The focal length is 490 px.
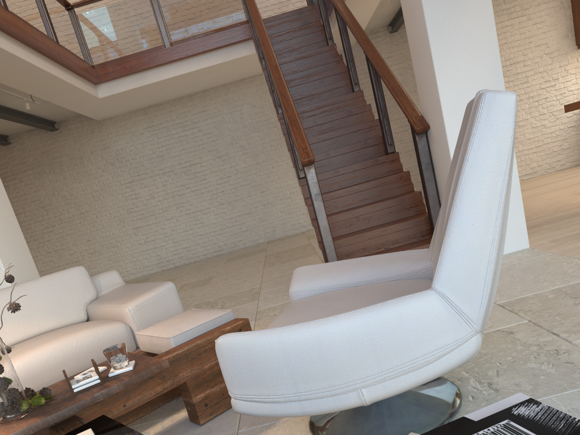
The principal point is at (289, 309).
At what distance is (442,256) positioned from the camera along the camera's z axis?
4.48 feet

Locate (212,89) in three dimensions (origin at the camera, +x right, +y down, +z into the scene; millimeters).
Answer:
(-1376, -3883, 8724)

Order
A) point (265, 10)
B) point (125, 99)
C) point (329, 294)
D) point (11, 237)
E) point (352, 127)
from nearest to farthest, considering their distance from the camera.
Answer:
1. point (329, 294)
2. point (11, 237)
3. point (352, 127)
4. point (125, 99)
5. point (265, 10)

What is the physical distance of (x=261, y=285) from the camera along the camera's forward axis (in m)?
5.08

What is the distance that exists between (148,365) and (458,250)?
3.95 feet

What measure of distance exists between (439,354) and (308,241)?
21.0ft

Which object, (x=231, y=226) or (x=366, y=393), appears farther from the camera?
(x=231, y=226)

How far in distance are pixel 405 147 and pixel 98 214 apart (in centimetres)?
669

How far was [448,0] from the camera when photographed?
10.6ft

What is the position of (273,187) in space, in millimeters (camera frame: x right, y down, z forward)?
(-310, -2267, 9148)

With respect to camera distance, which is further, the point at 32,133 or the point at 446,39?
the point at 32,133

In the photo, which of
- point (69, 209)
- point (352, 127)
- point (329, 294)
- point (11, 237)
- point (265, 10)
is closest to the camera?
point (329, 294)

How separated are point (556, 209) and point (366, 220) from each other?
193 cm

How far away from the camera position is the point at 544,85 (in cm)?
740

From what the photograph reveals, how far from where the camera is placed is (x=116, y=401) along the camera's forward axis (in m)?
1.93

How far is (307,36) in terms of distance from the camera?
6749 mm

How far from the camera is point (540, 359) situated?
75.6 inches

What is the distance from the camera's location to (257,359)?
139 centimetres

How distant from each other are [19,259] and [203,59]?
4916mm

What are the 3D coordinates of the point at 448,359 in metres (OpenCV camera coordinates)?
(0.44, 0.14, 1.38)

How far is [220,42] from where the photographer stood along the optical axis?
7.17m

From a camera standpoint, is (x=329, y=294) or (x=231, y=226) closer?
(x=329, y=294)

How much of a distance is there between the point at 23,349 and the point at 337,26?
16.6 ft
